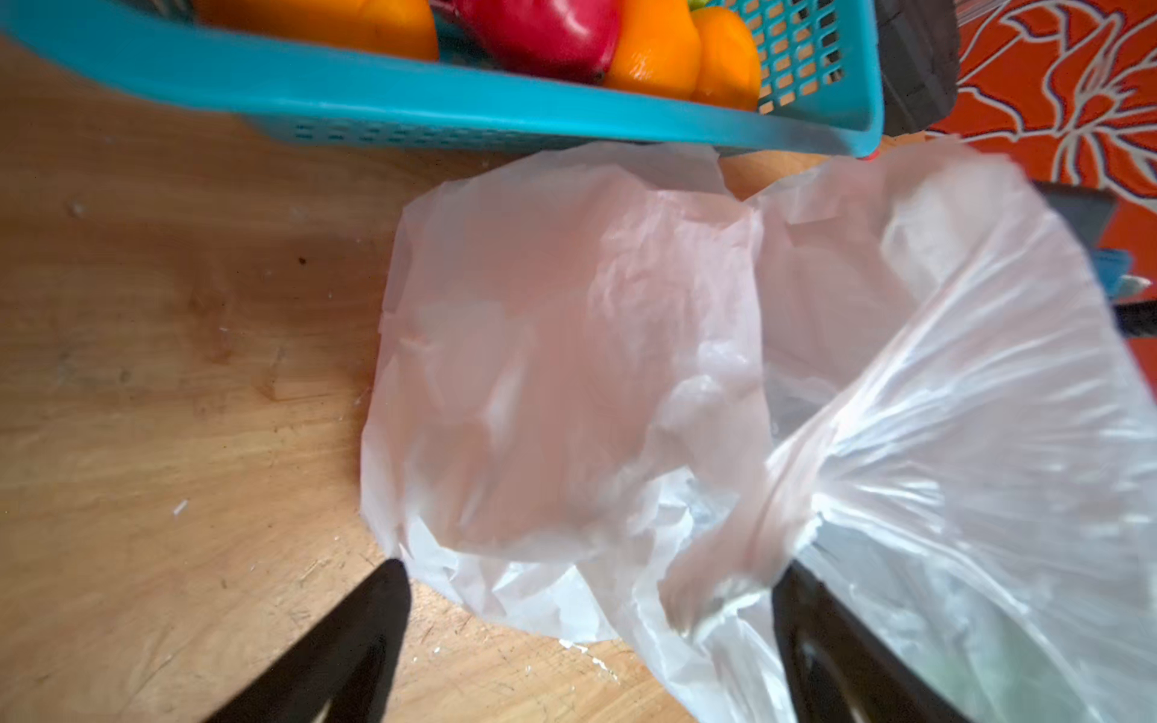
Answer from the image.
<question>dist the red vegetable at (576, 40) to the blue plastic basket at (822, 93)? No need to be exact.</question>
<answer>175 millimetres</answer>
